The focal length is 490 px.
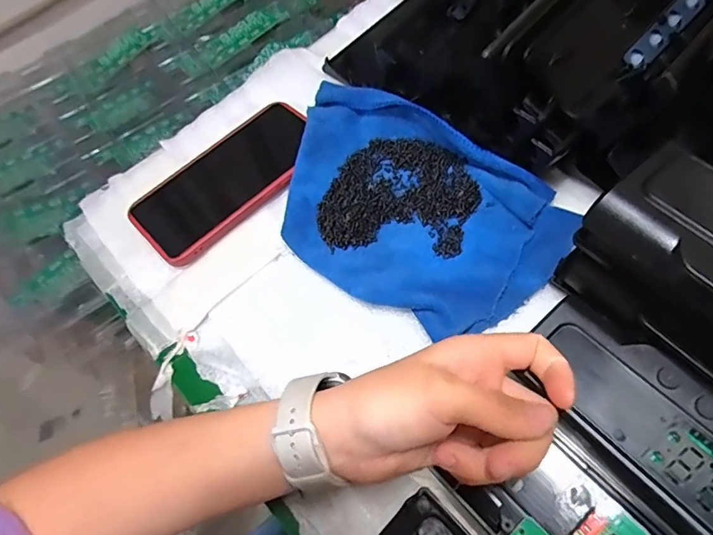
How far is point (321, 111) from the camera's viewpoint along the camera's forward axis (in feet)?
1.335

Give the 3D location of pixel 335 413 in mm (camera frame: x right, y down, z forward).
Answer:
(-10, 70, 234)

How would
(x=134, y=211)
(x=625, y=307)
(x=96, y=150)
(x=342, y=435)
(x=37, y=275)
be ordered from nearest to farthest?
(x=342, y=435) < (x=625, y=307) < (x=134, y=211) < (x=37, y=275) < (x=96, y=150)

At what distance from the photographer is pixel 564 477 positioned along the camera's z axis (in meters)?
0.266

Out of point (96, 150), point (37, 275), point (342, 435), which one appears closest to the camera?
point (342, 435)

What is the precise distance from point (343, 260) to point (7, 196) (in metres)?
0.524

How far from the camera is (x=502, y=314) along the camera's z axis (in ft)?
1.045

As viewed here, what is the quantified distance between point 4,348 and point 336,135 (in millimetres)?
420

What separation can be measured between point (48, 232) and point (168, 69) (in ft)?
0.964

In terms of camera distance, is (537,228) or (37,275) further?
(37,275)

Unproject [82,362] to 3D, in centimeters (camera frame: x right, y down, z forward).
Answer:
(-32.5, 11.3, 59.7)

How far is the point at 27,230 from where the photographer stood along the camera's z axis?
62.2cm

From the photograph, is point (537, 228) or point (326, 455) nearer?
point (326, 455)

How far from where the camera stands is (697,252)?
21.6 cm

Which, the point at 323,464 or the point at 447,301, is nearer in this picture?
the point at 323,464

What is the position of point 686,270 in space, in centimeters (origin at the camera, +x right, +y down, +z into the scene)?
(15.4, 0.1, 21.9)

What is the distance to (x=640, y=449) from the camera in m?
0.241

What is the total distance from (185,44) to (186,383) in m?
0.591

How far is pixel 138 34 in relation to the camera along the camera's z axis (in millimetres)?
731

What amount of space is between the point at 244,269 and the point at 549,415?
0.235 m

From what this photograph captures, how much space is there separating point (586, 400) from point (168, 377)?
10.67 inches

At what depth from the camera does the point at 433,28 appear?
1.120 ft

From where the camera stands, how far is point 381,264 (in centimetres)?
35.0
